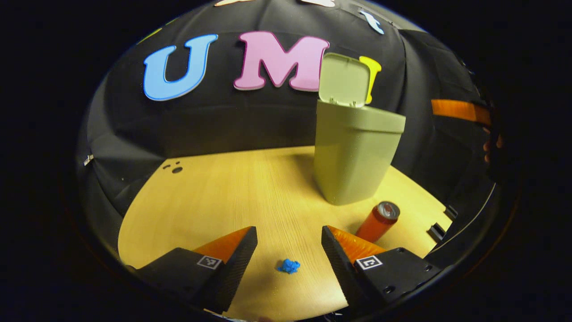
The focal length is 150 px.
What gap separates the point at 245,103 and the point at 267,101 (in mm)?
85

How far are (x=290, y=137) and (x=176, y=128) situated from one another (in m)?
0.50

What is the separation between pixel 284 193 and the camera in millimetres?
397

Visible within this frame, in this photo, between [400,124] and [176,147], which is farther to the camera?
[176,147]

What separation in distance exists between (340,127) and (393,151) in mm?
173

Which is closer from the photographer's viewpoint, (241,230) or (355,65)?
(241,230)

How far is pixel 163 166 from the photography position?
499 millimetres

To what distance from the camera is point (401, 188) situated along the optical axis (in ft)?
1.35

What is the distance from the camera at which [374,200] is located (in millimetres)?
364

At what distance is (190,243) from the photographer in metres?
0.21

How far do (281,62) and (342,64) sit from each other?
0.21m

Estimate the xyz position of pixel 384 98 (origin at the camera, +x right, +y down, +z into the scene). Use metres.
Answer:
(0.563, -0.430, 0.594)

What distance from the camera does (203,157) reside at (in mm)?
587

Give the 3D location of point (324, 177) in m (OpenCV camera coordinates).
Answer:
(0.105, 0.041, 0.392)

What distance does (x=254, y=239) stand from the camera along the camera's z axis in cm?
12.7

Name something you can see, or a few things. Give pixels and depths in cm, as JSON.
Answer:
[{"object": "paper", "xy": [289, 266], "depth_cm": 18.6}, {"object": "can", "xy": [378, 221], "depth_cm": 20.0}, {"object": "table", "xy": [214, 197], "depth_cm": 36.6}]

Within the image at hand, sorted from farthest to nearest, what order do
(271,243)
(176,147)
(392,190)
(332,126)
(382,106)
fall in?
(382,106), (176,147), (392,190), (332,126), (271,243)

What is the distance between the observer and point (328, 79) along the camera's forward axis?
0.34 m
